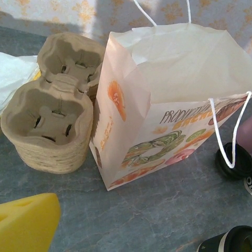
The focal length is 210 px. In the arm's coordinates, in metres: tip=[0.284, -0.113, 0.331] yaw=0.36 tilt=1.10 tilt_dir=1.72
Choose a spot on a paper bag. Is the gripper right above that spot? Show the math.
Paper bag: pixel (169, 115)
Going straight down, the gripper lands at: (89, 251)
Offset right in the picture ≈ 0.037 m
Offset up in the picture ≈ 0.108 m
Picture right, in the arm's axes = (cos(yaw), sin(yaw)) = (cos(0.36), sin(0.36)) = (0.936, 0.352)
Picture up, in the arm's axes = (-sin(yaw), cos(yaw)) = (-0.352, 0.936)
Move = offset right × picture right + offset up × picture up = 0.037 × (0.936, 0.352) + 0.108 × (-0.352, 0.936) = (-0.003, 0.114) m
Target = tip + move = (0.284, -0.113) + (-0.003, 0.114) = (0.281, 0.001) m
Length of the move = √((-0.003)² + 0.114²) = 0.114 m
Lined up (within 0.02 m)? 0.114 ≥ 0.02, so no
